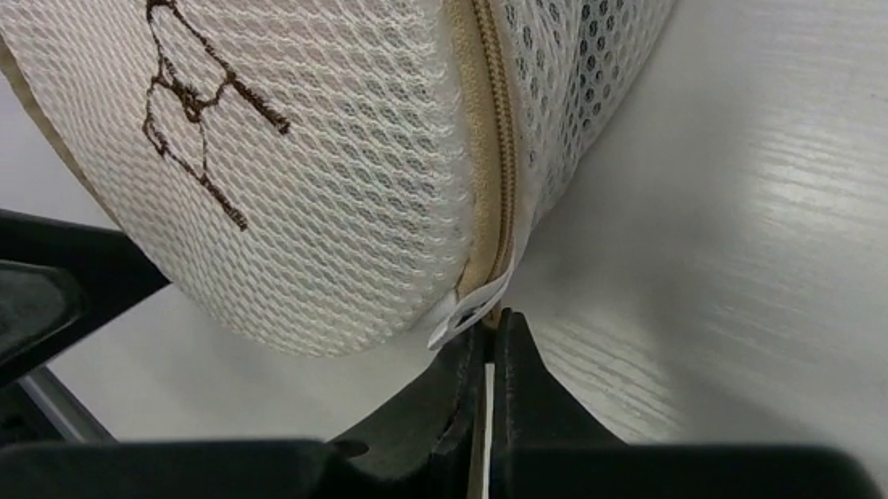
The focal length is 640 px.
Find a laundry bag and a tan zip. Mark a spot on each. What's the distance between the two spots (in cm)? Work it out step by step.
Laundry bag: pixel (242, 116), depth ≈ 11.8 cm
Tan zip: pixel (477, 98), depth ≈ 10.0 cm
Gap in the image plane ≈ 4.5 cm
Depth gap = 11.8 - 10.0 = 1.8 cm
Distance = √(gap in the image plane² + depth gap²) = √(4.5² + 1.8²) = 4.8 cm
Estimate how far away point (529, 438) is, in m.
0.078
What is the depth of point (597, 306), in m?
0.182
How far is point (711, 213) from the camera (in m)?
0.166
